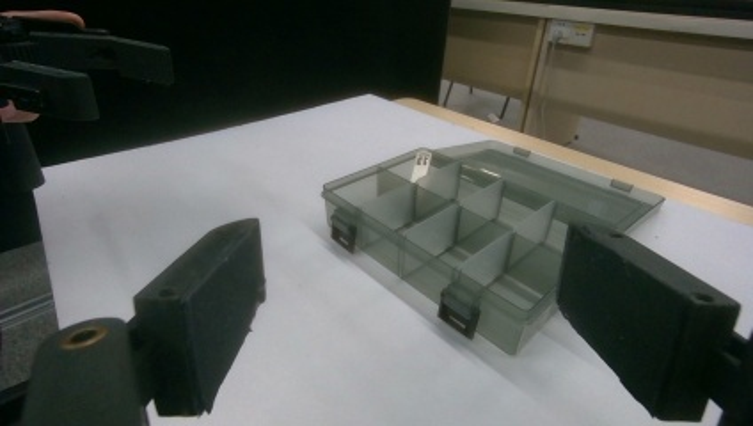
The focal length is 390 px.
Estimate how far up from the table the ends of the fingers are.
The tips are 13.5cm up.
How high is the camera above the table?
It's 20.2cm up.
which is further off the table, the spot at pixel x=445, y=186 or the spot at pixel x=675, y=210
It's the spot at pixel x=445, y=186.
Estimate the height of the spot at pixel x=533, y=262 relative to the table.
It's 2.5cm up.
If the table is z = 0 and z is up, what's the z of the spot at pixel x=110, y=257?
Its height is 0.0cm.
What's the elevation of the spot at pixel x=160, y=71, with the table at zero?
It's 13.8cm up.
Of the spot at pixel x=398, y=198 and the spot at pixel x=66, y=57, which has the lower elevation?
The spot at pixel x=398, y=198 is lower.
